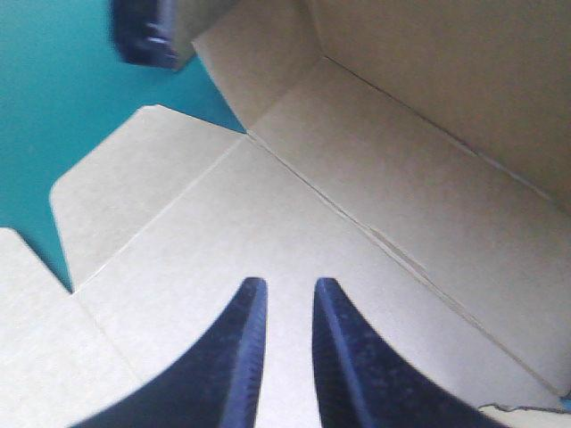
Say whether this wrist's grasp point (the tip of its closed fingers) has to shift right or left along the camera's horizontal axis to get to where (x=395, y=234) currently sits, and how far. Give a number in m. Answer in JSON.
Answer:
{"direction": "right", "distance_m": 0.074}

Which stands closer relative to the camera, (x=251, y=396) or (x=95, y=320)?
(x=251, y=396)

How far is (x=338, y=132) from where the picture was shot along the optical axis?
1.110ft

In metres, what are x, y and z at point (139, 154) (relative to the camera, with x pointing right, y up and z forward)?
(-0.118, 0.031, 0.359)

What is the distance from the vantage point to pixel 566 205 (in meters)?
0.285

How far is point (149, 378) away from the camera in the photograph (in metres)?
0.288

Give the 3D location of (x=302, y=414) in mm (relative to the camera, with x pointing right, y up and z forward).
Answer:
(10, -132, 266)

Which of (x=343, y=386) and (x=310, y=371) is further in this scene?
(x=310, y=371)

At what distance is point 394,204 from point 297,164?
0.078 metres

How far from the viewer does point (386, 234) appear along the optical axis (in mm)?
301

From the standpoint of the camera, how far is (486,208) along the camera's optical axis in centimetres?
29.7

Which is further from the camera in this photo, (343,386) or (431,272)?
(431,272)

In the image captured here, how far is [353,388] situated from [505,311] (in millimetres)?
242

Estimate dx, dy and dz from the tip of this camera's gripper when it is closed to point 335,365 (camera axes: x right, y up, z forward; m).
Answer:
(0.008, 0.000, -0.039)

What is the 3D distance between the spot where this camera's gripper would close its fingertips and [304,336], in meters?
0.172

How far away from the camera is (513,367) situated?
264 mm

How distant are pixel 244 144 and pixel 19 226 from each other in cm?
18.7

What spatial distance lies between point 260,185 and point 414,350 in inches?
6.06

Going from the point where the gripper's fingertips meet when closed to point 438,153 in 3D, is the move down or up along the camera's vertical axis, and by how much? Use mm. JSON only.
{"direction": "up", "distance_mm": 61}

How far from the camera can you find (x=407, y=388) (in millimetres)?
71

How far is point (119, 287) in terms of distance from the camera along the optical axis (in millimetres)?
318

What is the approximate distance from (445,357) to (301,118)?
19.6 cm

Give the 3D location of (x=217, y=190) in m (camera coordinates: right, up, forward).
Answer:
(-0.052, 0.002, 0.337)

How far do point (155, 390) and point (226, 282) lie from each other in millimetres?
244

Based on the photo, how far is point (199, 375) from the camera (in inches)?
2.88
